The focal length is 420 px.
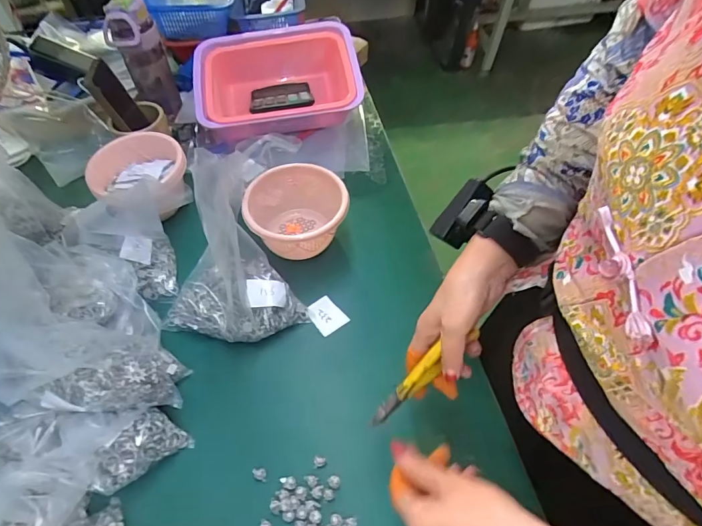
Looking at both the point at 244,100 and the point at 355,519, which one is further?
the point at 244,100

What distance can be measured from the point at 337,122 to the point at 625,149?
2.083 ft

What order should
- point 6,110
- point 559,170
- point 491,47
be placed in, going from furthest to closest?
point 491,47 > point 6,110 > point 559,170

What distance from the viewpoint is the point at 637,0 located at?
0.335 meters

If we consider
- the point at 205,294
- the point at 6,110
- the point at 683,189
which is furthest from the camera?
the point at 6,110

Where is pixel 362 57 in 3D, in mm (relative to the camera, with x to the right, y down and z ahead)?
(22, -499, 1006)

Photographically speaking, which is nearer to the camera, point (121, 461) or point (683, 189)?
point (683, 189)

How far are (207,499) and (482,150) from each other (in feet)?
6.299

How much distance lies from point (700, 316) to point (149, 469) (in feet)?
1.617

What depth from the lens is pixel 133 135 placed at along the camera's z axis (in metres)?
0.661

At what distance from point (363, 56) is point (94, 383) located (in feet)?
3.011

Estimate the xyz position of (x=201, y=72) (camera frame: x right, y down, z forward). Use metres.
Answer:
(-0.317, -0.402, 0.830)

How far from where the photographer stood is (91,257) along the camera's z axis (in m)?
0.531

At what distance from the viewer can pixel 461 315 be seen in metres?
0.398

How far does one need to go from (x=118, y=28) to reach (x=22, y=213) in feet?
1.168

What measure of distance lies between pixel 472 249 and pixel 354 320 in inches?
9.22

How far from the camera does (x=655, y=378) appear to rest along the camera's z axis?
0.249m

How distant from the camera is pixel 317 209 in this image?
0.691m

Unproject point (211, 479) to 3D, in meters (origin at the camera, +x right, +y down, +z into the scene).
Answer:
(-0.155, 0.238, 0.449)

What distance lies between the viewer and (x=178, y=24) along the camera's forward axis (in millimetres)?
830

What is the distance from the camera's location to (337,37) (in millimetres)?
847

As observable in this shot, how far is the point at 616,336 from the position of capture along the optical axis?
0.289m

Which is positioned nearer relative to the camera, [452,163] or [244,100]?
[244,100]
